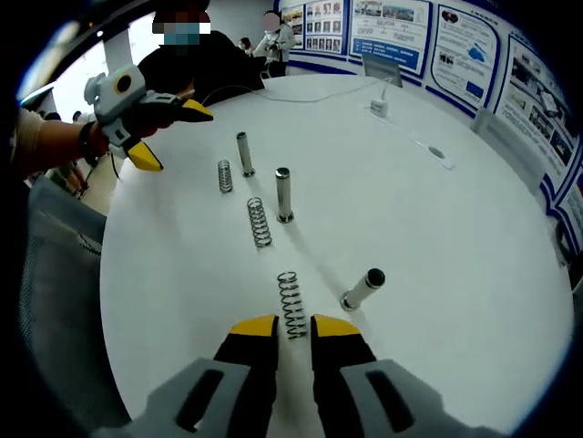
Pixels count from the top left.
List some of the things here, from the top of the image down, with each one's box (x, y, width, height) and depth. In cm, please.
1. white power adapter: [370, 81, 20, 38]; 34.7 cm
2. silver metal pin: [237, 132, 18, 45]; 20.2 cm
3. metal coil spring: [218, 160, 14, 33]; 22.0 cm
4. silver metal pin: [275, 167, 19, 57]; 14.3 cm
5. metal coil spring: [247, 197, 25, 51]; 18.2 cm
6. silver metal pin: [341, 268, 44, 43]; 9.3 cm
7. metal coil spring: [277, 271, 30, 68]; 13.7 cm

